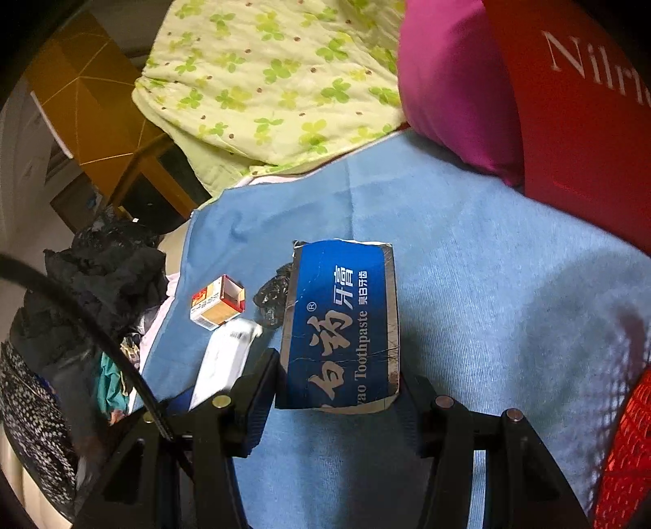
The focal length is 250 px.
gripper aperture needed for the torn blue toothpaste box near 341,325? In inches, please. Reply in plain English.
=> The real width of the torn blue toothpaste box near 341,325 is roughly 2.2 in.
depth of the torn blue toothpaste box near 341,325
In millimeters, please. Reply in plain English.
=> The torn blue toothpaste box near 341,325 has a depth from the camera of 113 mm.
